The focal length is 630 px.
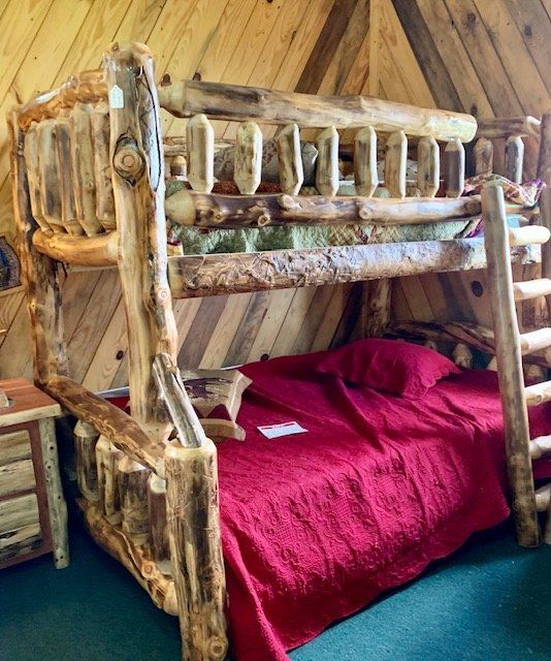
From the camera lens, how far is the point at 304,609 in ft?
5.47

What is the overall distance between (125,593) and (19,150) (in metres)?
1.43

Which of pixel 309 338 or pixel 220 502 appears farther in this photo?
pixel 309 338

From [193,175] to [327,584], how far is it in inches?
44.5

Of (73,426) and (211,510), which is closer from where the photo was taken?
(211,510)

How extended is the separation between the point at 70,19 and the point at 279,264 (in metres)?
1.33

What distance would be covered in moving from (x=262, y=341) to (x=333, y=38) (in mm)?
1516

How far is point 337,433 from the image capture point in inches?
81.9

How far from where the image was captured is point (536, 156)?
101 inches

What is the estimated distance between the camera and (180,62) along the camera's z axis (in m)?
2.59

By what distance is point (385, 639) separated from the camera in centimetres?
168

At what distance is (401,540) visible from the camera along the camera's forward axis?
6.10ft

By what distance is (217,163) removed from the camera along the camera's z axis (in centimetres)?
194

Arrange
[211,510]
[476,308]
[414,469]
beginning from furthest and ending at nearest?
[476,308] → [414,469] → [211,510]

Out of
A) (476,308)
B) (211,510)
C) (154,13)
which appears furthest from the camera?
(476,308)

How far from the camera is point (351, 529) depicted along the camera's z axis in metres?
1.77

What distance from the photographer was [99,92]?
5.06ft

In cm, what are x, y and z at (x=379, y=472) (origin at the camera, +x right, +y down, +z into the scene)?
(31, 43, 188)

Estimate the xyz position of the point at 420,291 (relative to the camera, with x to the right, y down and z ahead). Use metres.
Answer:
(0.74, -0.20, 3.20)

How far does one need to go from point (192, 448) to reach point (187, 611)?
15.0 inches

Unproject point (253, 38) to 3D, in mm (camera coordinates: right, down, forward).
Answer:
(-99, -1296, 2793)

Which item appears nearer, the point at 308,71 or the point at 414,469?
the point at 414,469

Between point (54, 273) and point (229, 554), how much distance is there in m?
1.21
